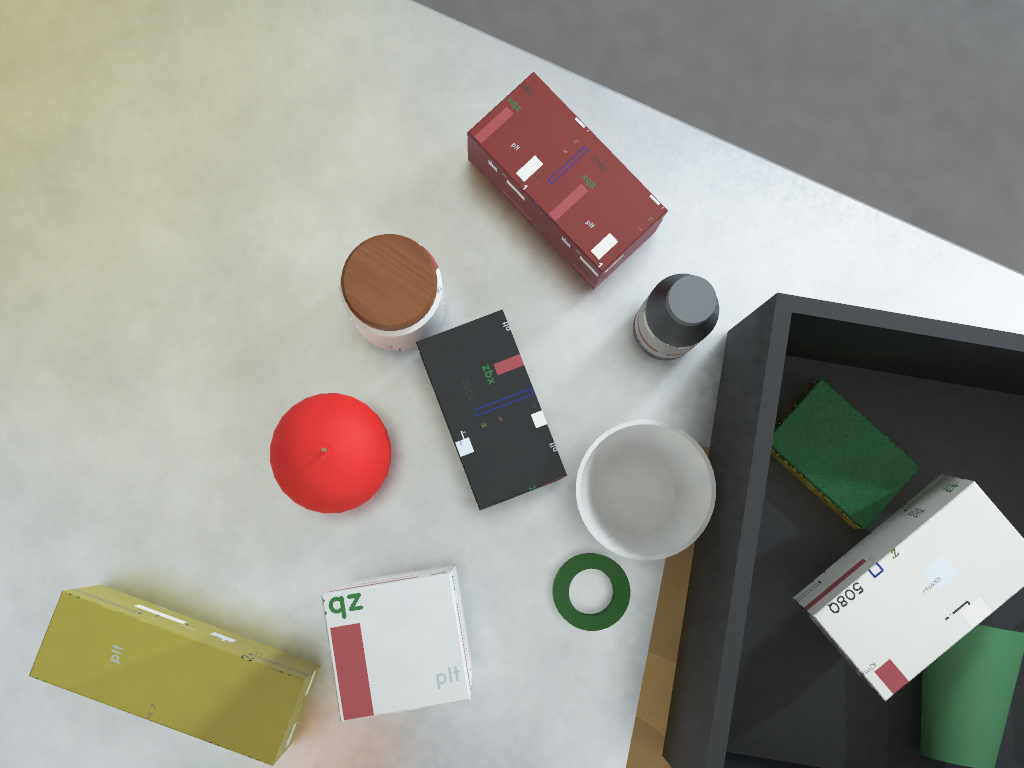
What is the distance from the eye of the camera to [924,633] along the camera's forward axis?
86.9 centimetres

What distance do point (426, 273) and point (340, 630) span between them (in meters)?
0.243

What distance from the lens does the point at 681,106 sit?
5.509ft

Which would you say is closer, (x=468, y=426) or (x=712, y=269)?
(x=468, y=426)

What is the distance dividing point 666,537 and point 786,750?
0.175 m

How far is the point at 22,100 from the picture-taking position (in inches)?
39.93

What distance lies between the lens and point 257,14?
1024 millimetres

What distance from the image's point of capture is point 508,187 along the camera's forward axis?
0.975 meters

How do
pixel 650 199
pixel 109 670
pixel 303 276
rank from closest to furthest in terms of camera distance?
pixel 109 670, pixel 650 199, pixel 303 276

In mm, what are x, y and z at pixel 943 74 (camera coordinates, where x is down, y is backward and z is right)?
(-283, -1295, 395)

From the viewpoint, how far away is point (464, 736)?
977 millimetres

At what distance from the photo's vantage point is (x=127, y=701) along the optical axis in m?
0.883

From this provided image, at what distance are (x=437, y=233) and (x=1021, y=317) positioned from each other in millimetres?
423

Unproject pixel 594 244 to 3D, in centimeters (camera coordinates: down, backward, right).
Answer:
(-9.3, -94.0, 5.5)

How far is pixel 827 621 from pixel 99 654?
45.3cm

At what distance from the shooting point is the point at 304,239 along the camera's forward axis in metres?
1.009

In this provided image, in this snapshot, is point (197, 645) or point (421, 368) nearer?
point (197, 645)

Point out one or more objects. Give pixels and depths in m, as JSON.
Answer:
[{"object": "cup", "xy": [645, 490], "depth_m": 0.992}]
